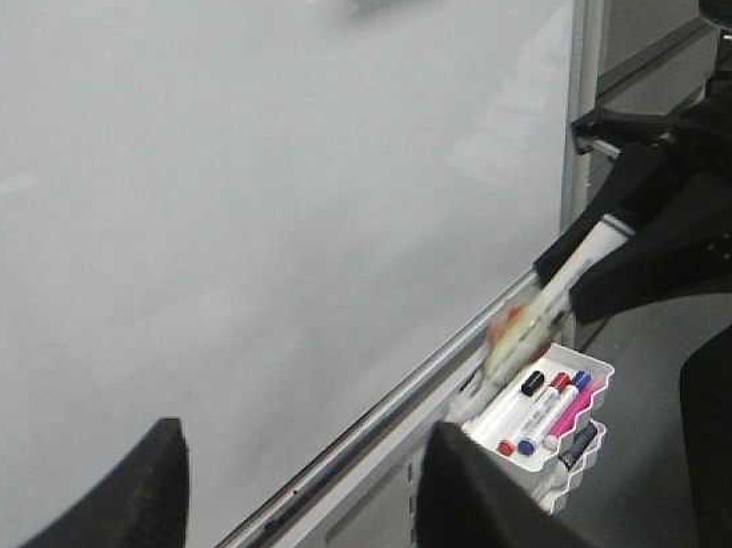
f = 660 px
[INFO] side offset the board at [211, 187]: Left 45 millimeters
[INFO] fingertip plane to the board at [211, 187]: 233 millimeters
